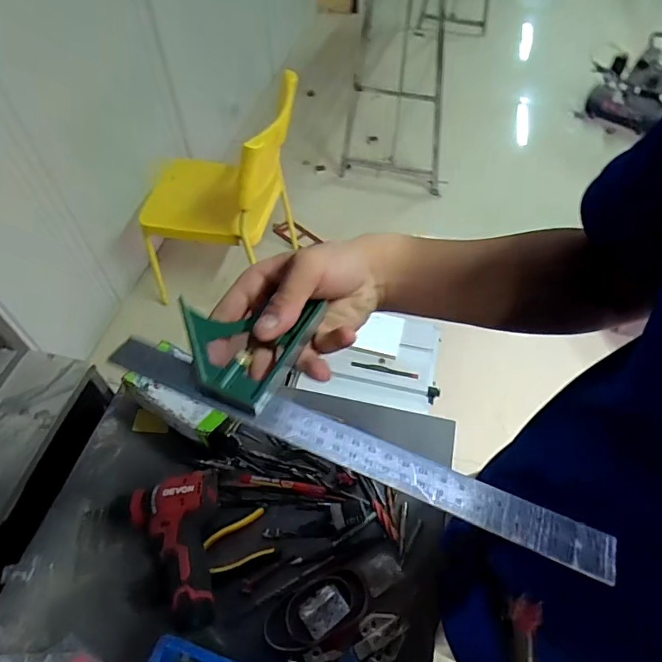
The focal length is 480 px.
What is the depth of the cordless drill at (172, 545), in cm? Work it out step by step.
Opposite edges: (185, 473), (184, 629)
Actual size ≈ 20.7 cm
Apparent size = √((185 - 184)² + (629 - 473)²) = 156 px
Depth = focal length × actual size / apparent size = 480 × 20.7 / 156 = 63.7 cm
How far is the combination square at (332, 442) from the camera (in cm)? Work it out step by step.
Opposite edges: (127, 338), (615, 559)
Actual size ≈ 32.4 cm
Apparent size = √((615 - 127)² + (559 - 338)²) = 536 px
Depth = focal length × actual size / apparent size = 480 × 32.4 / 536 = 29.0 cm
